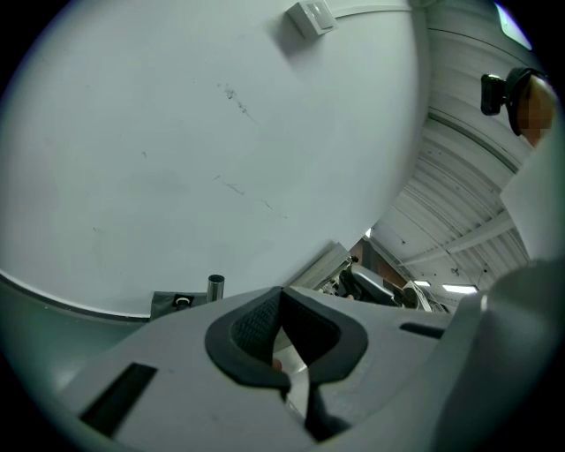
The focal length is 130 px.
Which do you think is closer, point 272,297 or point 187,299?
point 272,297

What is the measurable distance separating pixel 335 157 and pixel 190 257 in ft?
2.015

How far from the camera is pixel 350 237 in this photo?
51.27 inches

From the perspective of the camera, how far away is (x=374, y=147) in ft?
1.744

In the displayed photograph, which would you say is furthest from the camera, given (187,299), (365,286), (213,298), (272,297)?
(187,299)

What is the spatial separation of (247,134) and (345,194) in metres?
0.573

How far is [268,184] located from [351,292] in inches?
12.93

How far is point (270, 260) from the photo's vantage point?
0.667m

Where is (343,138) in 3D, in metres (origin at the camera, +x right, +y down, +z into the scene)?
(0.216, -0.308, 0.399)

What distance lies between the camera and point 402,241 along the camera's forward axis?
3.227 metres

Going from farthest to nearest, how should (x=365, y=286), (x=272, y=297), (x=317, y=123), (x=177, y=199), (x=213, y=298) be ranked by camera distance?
1. (x=317, y=123)
2. (x=177, y=199)
3. (x=213, y=298)
4. (x=365, y=286)
5. (x=272, y=297)

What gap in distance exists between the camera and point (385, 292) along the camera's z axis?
5.83 inches

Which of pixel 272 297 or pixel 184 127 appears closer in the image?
pixel 272 297

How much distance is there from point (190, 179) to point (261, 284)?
0.755 meters

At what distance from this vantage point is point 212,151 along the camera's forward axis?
0.238 m

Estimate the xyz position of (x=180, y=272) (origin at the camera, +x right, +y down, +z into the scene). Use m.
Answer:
(-0.362, 0.168, 0.390)

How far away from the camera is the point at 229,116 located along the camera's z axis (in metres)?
0.210

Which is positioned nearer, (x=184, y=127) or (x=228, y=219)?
(x=184, y=127)

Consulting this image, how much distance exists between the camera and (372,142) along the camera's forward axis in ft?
1.618

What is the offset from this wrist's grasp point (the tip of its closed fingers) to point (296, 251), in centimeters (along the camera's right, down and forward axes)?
(6.9, 9.8, 64.5)

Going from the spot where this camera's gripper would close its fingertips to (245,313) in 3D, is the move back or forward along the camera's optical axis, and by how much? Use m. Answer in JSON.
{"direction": "back", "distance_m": 0.041}

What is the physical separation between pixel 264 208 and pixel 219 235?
165mm

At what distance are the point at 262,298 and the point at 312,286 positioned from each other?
0.990m

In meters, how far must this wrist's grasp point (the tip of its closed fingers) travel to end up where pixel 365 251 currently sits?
0.252

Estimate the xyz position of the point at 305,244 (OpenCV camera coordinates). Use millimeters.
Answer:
(137, 118, 775)

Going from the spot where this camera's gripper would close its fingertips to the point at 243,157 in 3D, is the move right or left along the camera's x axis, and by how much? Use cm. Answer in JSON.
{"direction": "left", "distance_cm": 10.0}

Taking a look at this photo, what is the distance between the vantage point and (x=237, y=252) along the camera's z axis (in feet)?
1.610
